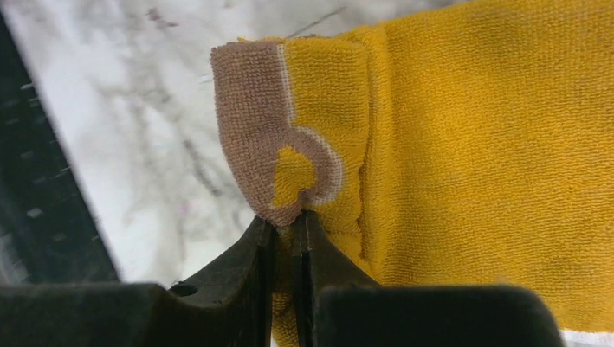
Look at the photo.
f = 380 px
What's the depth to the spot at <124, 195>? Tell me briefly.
Approximately 18.8cm.
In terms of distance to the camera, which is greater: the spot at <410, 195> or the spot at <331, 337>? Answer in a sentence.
It would be the spot at <410, 195>.
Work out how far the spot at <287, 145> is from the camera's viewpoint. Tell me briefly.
Looks like 12.2cm.
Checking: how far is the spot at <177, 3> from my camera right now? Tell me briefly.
Depth: 16.3cm.
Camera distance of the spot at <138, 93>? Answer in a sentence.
The depth is 17.5cm.
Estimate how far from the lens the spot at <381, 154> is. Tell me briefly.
Approximately 14.3cm.
